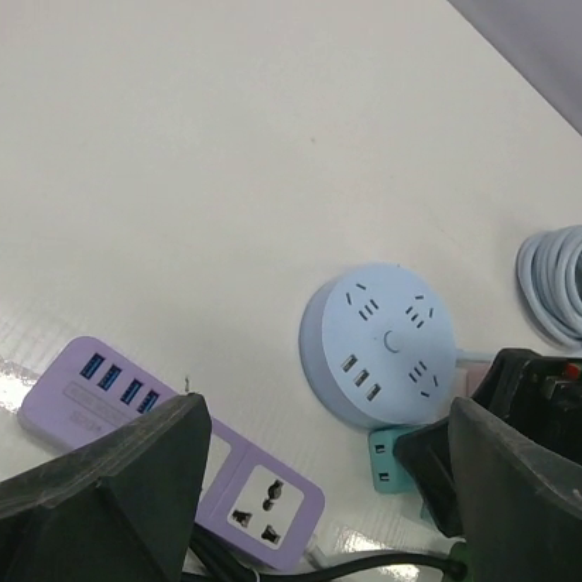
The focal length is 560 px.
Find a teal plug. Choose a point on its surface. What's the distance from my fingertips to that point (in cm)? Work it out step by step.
Where the fingertips would meet: pixel (326, 404), depth ≈ 15.0 cm
Teal plug: pixel (392, 479), depth ≈ 34.2 cm
Forward = object depth - fingertip depth = 34.2 - 15.0 = 19.2 cm
Right of the fingertips ≈ 3.4 cm
Down from the fingertips ≈ 6.7 cm
Distance = sqrt(forward^2 + right^2 + down^2) = sqrt(19.2^2 + 3.4^2 + 6.7^2) = 20.6 cm
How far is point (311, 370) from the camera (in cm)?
34.4
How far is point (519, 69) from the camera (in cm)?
56.6
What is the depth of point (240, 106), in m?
0.37
